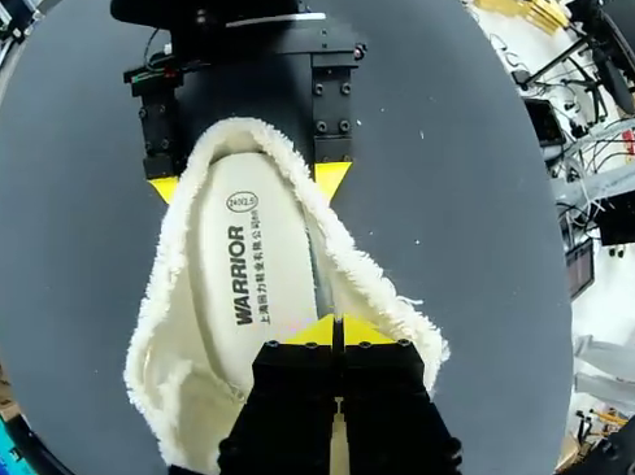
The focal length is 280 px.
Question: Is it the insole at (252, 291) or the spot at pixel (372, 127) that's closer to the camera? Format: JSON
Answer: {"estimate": "insole at (252, 291)"}

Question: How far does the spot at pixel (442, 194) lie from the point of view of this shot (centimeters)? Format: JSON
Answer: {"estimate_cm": 18.2}

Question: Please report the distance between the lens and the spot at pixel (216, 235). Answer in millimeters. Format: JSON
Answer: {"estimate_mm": 138}

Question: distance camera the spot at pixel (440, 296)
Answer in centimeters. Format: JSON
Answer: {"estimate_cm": 17.6}

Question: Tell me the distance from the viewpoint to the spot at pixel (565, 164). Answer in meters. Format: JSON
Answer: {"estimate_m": 0.771}

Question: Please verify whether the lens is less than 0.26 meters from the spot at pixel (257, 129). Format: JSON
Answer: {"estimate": true}

